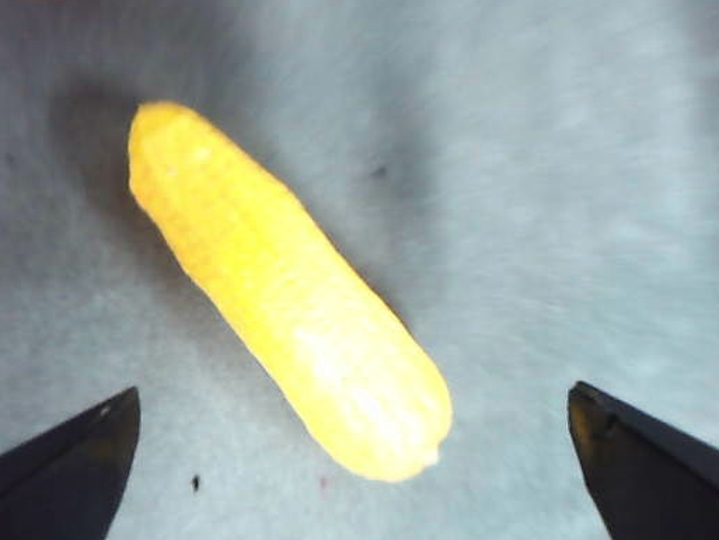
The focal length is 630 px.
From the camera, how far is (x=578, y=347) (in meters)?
0.270

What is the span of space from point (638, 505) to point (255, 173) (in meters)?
0.134

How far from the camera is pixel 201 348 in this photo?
208 mm

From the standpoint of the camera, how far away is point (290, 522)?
21.4 centimetres

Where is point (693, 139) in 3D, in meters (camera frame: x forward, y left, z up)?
(0.309, -0.160, 0.063)

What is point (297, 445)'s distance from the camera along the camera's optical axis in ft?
0.714

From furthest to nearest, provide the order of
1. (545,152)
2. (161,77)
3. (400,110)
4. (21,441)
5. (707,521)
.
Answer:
1. (545,152)
2. (400,110)
3. (161,77)
4. (21,441)
5. (707,521)

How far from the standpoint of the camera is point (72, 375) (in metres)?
0.191

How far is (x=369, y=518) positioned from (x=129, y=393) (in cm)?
12.8

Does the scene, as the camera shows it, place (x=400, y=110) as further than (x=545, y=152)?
No

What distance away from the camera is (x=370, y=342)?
0.186 metres

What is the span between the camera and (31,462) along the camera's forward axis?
0.097 m

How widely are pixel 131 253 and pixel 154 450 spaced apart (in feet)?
0.205

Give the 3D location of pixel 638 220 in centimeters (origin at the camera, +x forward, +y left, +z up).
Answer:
(29.0, -12.6, 2.2)

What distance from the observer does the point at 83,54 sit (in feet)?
0.659

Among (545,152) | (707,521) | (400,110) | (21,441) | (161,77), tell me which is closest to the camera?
(707,521)

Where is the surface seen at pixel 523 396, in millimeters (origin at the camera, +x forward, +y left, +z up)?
(257, -66, -51)

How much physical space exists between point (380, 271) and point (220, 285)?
0.071 m

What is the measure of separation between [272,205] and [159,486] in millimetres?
95

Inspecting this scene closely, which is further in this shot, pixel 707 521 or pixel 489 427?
pixel 489 427

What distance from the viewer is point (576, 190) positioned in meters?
0.277

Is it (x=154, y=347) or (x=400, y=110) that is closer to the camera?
(x=154, y=347)
